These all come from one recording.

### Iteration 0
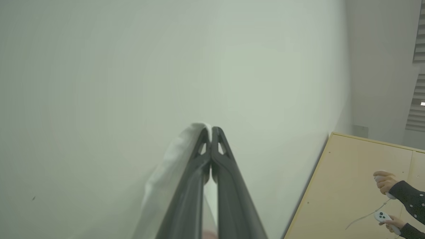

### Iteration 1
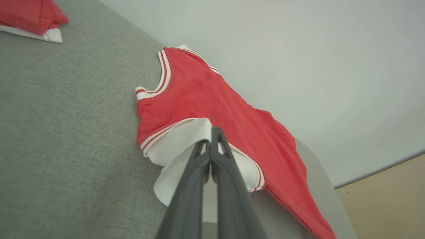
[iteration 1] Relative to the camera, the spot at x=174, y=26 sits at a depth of 0.474 m.
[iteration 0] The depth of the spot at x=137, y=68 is 0.252 m.
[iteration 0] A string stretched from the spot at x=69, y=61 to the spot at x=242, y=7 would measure 0.356 m.
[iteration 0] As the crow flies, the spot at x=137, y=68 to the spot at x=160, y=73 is 0.037 m.
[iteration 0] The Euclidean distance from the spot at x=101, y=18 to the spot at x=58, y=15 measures 0.047 m.
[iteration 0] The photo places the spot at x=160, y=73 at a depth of 0.277 m.
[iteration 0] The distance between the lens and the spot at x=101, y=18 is 0.216 m.
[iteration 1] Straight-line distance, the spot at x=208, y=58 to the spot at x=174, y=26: 0.136 m.
